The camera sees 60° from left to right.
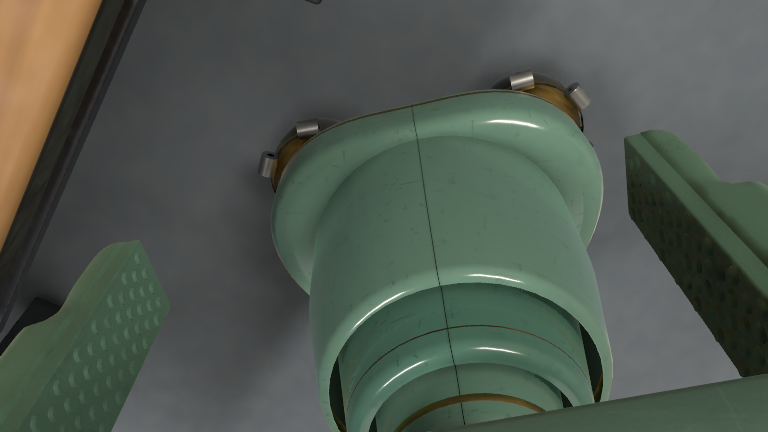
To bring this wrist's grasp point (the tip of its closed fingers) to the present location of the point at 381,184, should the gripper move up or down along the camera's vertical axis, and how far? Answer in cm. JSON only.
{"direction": "up", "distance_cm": 4.0}

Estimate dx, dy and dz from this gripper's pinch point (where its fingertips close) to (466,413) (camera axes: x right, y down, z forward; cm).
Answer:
(7.0, 16.4, 40.3)

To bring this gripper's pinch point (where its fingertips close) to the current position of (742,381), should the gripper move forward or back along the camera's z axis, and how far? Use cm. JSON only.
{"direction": "back", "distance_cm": 9.1}

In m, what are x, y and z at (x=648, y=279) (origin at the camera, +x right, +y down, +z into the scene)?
(0.508, 0.122, 1.267)

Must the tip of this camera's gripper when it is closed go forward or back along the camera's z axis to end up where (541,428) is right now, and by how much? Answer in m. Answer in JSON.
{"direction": "back", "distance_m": 0.091}

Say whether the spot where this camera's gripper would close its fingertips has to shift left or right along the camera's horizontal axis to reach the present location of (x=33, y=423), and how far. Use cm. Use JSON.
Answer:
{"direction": "left", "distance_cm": 5.5}

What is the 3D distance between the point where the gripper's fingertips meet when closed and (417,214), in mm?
549

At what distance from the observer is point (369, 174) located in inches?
32.40

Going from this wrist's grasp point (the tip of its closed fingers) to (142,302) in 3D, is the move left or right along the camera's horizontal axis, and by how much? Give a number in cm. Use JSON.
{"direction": "left", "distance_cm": 5.4}

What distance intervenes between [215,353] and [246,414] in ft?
0.579

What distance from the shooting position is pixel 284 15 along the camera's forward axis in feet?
3.369

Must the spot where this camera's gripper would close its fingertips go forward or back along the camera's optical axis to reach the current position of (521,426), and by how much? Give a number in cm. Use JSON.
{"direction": "back", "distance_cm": 9.0}

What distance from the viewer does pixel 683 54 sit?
1059mm

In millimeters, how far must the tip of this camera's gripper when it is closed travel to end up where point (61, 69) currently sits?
173

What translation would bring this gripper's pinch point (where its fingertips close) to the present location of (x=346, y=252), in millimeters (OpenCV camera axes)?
(-41, 38, 572)

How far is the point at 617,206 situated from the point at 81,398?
3.852 feet

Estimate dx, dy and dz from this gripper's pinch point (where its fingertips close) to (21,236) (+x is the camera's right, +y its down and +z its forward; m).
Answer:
(-0.175, 0.008, 0.167)

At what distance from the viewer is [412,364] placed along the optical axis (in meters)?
0.590

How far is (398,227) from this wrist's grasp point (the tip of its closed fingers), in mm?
543

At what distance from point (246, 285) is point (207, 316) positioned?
11.2 centimetres
